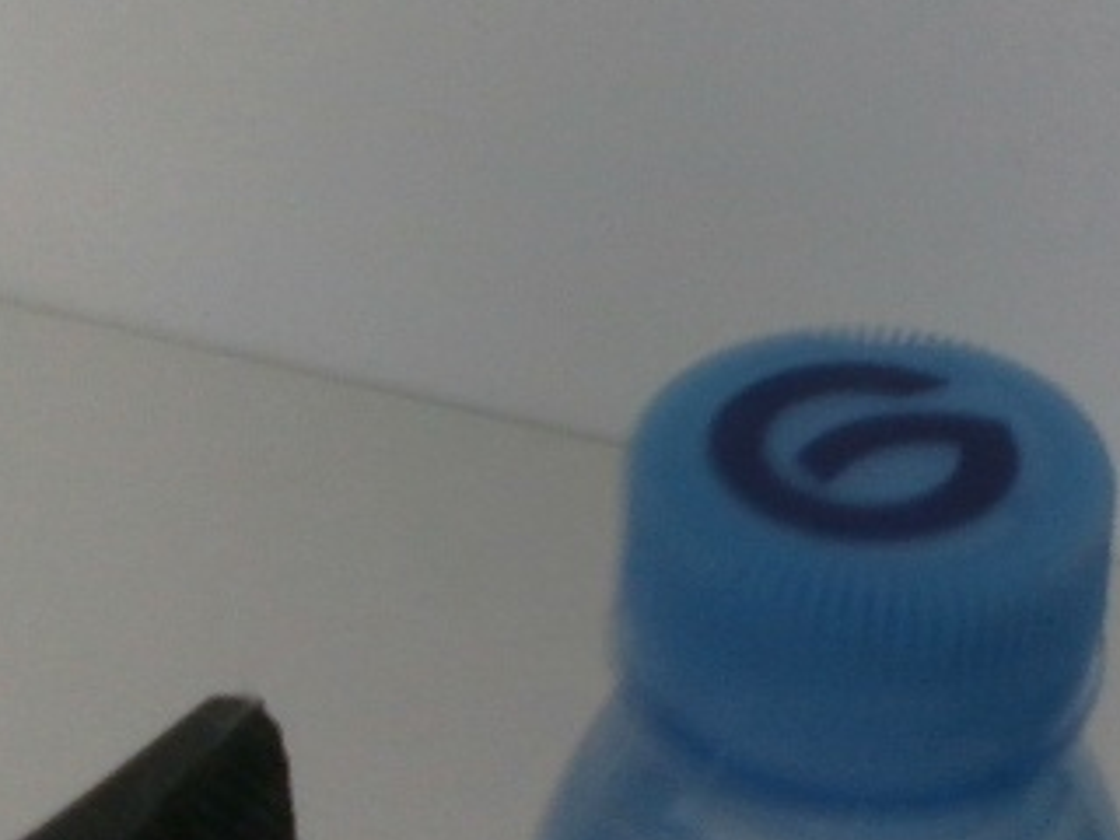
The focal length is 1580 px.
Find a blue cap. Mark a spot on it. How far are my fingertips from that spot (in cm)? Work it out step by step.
Where the fingertips would meet: pixel (774, 800), depth ≈ 11.9 cm
Blue cap: pixel (869, 498), depth ≈ 33.8 cm
Forward = object depth - fingertip depth = 33.8 - 11.9 = 21.9 cm
Right of the fingertips ≈ 3.2 cm
Down from the fingertips ≈ -0.6 cm
Total distance = √(forward² + right² + down²) = √(21.9² + 3.2² + (-0.6)²) = 22.1 cm
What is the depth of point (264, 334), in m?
0.397
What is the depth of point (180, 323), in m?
0.408
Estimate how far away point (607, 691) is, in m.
0.303
